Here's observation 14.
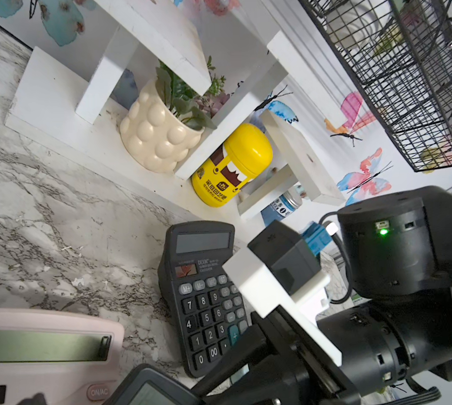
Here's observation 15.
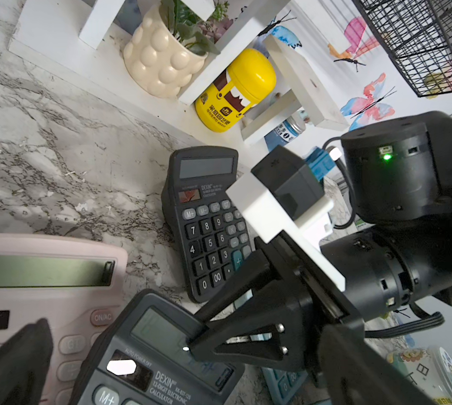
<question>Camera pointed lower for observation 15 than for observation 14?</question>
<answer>yes</answer>
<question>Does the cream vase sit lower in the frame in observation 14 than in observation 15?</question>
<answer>yes</answer>
